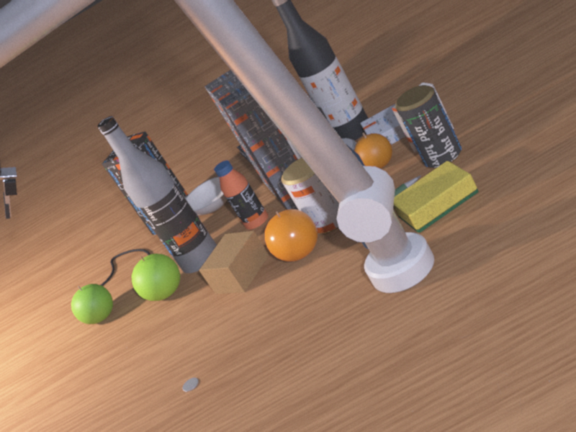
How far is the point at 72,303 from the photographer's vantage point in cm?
158.3

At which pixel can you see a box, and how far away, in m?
[234,263], 1.435 m

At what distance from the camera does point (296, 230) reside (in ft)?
4.593

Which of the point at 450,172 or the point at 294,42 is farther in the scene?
the point at 294,42

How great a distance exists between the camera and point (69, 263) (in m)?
1.870

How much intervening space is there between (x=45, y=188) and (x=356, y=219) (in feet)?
4.352

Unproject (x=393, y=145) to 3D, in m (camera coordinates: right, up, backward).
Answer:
(0.184, 0.123, -1.594)

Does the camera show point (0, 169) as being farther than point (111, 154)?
No

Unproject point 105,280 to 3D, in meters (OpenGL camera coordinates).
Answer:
(-0.343, -0.121, -1.715)

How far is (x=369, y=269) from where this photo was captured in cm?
126.7

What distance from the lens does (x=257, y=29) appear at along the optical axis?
250.8 cm

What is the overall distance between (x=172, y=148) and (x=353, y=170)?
0.990 metres

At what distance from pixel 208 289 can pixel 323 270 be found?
227 millimetres

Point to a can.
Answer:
(428,126)

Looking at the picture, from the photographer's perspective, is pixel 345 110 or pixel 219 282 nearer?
pixel 219 282

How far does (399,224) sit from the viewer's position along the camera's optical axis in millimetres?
1238

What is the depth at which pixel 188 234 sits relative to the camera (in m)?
1.548

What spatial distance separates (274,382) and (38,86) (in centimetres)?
227.1

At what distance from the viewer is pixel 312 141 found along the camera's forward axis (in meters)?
1.153
